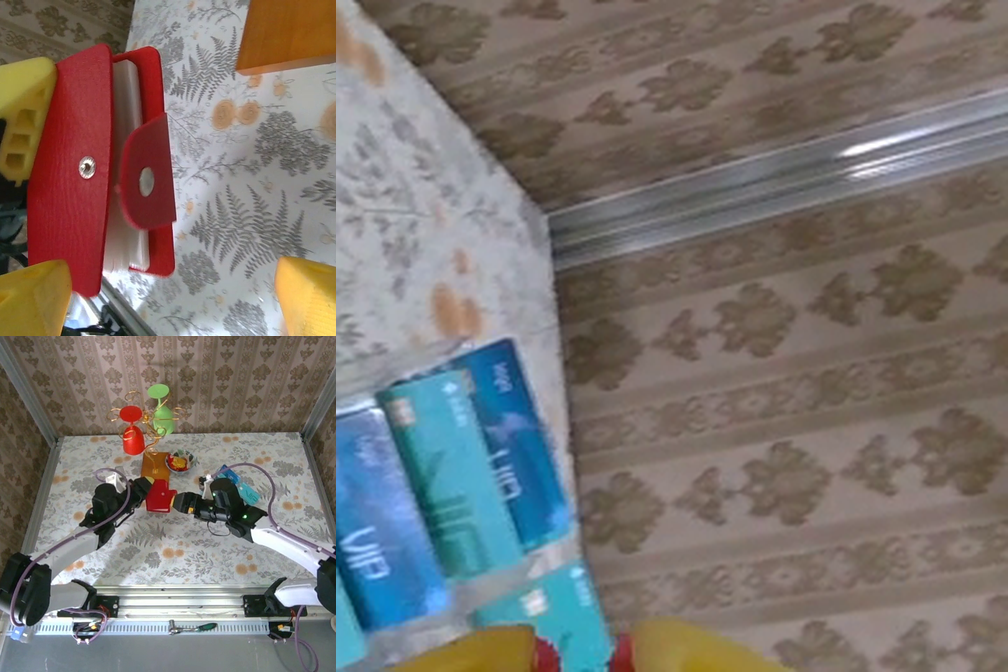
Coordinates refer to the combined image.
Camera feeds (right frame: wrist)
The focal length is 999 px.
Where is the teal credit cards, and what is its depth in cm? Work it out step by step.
Pixel: (455, 478)
Edge pixels: (418, 379), (484, 573)
Span in pixels = √((484 - 418)² + (573 - 379)²) = 205 px
True span ≈ 8.3 cm
Depth = focal length · true span / span in pixels = 999 · 8.3 / 205 = 40.4 cm
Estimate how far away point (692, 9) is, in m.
0.677
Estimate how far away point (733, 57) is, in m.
0.729
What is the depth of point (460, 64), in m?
0.704
